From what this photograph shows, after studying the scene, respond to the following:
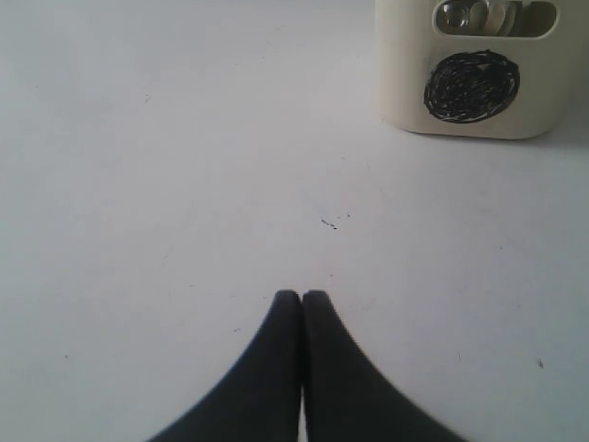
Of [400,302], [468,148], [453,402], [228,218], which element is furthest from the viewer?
[468,148]

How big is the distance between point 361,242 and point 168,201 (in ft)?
0.49

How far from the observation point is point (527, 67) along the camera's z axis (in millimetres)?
333

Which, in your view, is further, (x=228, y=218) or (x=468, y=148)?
(x=468, y=148)

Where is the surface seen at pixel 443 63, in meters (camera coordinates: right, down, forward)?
(0.112, -0.118, 0.345)

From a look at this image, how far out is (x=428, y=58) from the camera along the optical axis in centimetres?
34.6

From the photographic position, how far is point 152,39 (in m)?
0.57

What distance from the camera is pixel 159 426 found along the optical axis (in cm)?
24.0

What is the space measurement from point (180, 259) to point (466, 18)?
25.9 cm

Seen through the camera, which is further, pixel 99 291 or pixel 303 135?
pixel 303 135

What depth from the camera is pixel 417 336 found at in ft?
0.88

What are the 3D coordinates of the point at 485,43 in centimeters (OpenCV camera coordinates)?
(13.6, -12.6, 32.7)

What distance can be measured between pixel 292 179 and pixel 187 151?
0.10 meters

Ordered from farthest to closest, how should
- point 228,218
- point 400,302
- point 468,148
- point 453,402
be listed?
point 468,148, point 228,218, point 400,302, point 453,402

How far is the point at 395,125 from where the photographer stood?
0.41 metres

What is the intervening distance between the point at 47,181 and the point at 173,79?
180mm

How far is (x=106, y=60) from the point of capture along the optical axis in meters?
0.53

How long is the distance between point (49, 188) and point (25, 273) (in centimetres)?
8.7

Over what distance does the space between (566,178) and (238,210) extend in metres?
0.25

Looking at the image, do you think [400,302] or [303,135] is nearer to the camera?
[400,302]

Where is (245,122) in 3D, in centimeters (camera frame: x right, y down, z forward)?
(-4.6, -9.2, 42.9)

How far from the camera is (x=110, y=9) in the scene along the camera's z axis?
63.8 cm

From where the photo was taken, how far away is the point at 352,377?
79 millimetres
